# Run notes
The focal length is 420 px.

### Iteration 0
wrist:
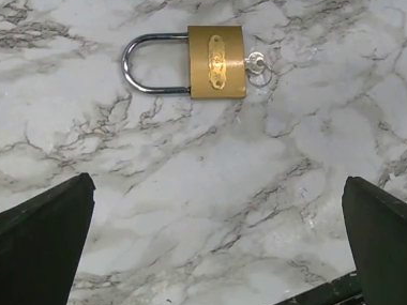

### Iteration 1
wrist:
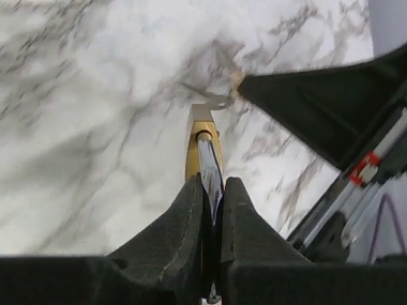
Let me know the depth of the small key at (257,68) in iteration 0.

395 mm

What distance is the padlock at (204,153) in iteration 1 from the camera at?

167 mm

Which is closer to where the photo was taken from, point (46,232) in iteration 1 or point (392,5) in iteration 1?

Point (46,232) in iteration 1

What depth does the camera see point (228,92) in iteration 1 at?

349 mm

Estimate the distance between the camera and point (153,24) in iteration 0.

385 mm

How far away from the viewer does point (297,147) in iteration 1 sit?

442 mm

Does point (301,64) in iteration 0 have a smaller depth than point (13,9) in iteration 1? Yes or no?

No

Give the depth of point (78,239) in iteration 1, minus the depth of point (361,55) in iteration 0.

-151 mm

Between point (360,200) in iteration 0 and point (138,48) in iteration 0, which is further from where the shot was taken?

Point (138,48) in iteration 0

